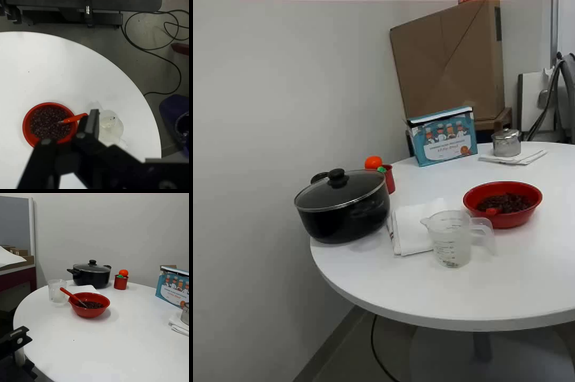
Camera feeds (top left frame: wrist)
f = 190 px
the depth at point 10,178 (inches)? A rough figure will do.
28 in from the camera.
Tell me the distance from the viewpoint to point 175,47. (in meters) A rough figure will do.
Around 1.24 m.
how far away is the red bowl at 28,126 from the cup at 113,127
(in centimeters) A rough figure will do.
About 27 cm, straight-line.
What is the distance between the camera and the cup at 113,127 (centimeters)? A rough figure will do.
I'd estimate 64 cm.
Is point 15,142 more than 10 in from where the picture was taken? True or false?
true
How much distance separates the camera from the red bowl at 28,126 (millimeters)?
624 mm.
